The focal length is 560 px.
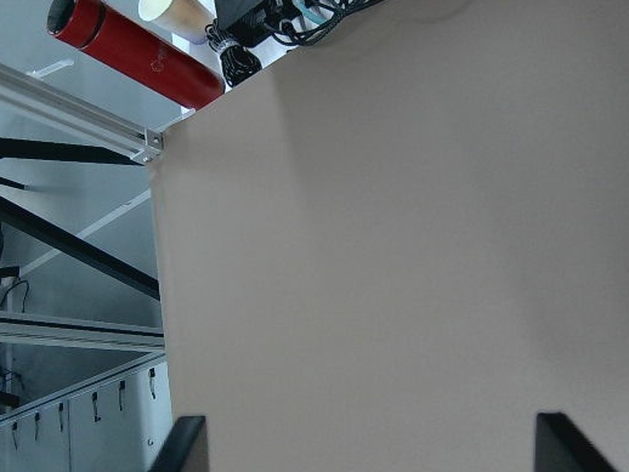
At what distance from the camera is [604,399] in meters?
0.393

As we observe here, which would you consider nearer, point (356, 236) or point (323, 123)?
point (356, 236)

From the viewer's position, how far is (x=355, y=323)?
0.531m

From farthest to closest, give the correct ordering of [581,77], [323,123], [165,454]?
[323,123] → [581,77] → [165,454]

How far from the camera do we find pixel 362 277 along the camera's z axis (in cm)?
53.9

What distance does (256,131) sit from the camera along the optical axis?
668 millimetres

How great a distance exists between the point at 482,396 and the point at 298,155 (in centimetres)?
31.6

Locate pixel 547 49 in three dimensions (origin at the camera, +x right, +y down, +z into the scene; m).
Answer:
(0.206, -0.165, 0.492)

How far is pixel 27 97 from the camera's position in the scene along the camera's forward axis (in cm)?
63.1

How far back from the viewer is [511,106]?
1.627 ft

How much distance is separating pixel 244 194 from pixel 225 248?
2.58 inches

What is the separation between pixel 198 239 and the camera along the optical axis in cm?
67.8

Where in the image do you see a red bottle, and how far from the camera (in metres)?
(136, 45), 0.672 metres

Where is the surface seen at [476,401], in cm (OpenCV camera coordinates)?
(12.8, 13.0, 44.5)

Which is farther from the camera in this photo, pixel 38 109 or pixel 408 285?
pixel 38 109

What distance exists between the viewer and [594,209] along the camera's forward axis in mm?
434

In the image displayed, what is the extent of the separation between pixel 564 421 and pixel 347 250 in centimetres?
43.0

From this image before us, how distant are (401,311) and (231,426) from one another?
0.217 metres
